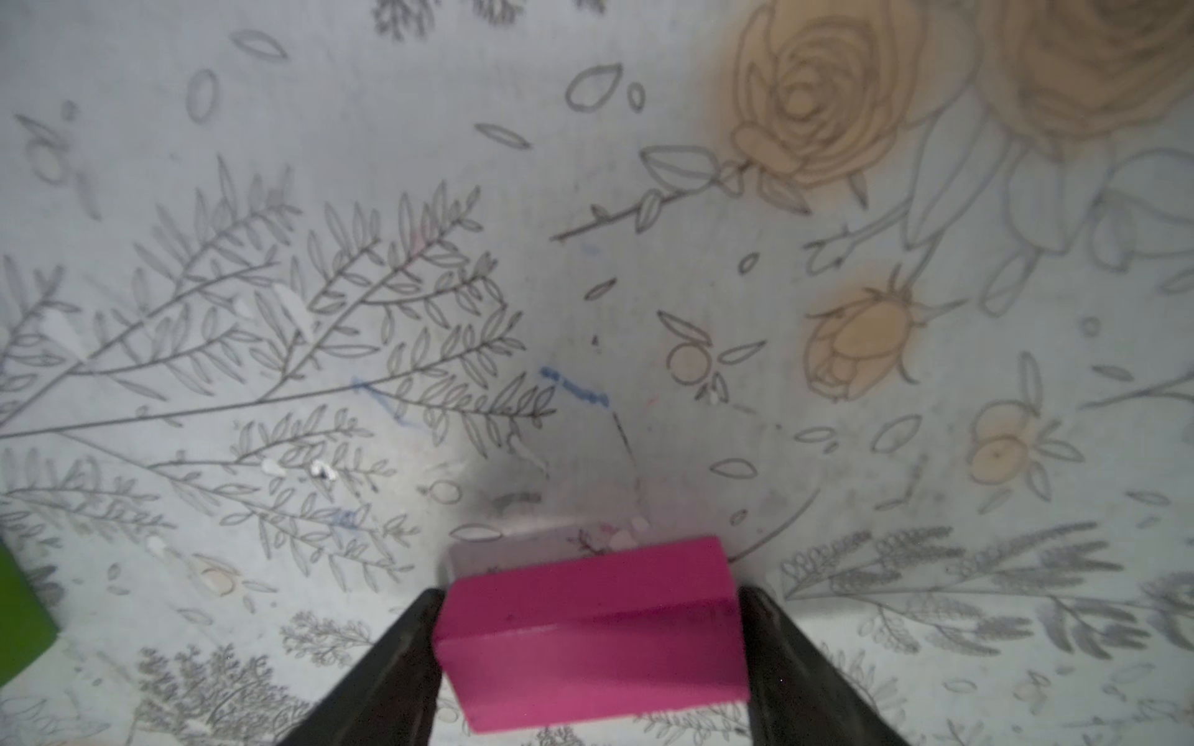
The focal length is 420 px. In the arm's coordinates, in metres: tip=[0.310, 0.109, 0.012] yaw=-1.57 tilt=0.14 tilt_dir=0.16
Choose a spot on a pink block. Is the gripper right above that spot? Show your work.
Pink block: at (611, 635)
Going straight down, the gripper lands at: (594, 611)
Offset right in the picture: about 0.004 m
Offset up in the picture: about 0.006 m, ignoring height (the point only appears below the landing spot because of the viewpoint)
Picture right, in the arm's axes = (cos(yaw), sin(yaw)) = (cos(-1.57), sin(-1.57)) = (0.001, -1.000)
Picture up, in the arm's axes = (-sin(yaw), cos(yaw)) = (1.000, 0.001)
Move = offset right * picture right + offset up * picture up = 0.004 * (0.001, -1.000) + 0.006 * (1.000, 0.001) = (0.006, -0.004) m
Goal = tip + move = (0.310, 0.109) + (0.006, -0.004) = (0.316, 0.105) m
Distance to move = sqrt(0.006^2 + (-0.004)^2) = 0.007 m
Lined up (within 0.02 m)? 0.007 < 0.02, so yes
